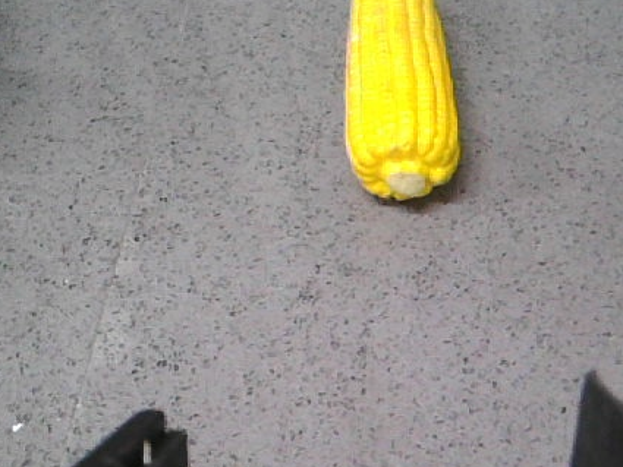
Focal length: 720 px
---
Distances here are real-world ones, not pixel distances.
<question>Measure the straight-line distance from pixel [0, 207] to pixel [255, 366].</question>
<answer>15.1 centimeters.</answer>
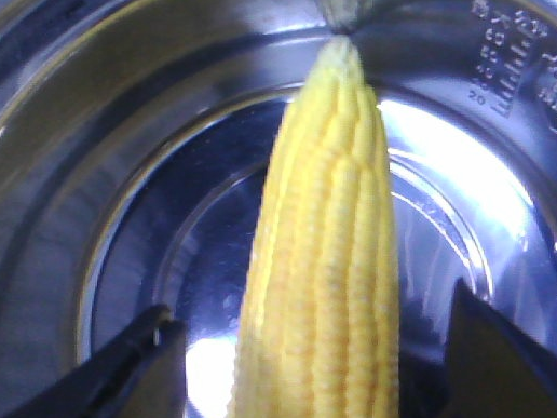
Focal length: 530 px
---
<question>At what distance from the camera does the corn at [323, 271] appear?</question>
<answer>12.6 centimeters.</answer>
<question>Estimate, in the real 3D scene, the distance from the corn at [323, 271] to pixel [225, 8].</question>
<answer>11.6 centimeters.</answer>
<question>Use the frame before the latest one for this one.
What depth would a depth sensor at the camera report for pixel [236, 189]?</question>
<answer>34.9 centimeters.</answer>
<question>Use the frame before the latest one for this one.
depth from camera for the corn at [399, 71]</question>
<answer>32.8 centimeters.</answer>
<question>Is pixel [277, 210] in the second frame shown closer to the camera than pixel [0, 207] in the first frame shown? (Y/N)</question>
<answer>Y.</answer>
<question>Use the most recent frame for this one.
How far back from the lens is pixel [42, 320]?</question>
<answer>19.7 centimeters.</answer>
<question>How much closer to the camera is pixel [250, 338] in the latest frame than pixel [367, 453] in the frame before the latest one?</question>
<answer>13.6 centimeters.</answer>
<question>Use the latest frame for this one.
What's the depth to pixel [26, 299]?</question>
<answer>19.1 centimeters.</answer>
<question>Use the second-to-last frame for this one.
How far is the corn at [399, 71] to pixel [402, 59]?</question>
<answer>0.9 centimeters.</answer>
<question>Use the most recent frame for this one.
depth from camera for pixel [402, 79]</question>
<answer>21.5 centimeters.</answer>
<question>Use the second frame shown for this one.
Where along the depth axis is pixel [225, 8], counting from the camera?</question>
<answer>19.5 centimeters.</answer>
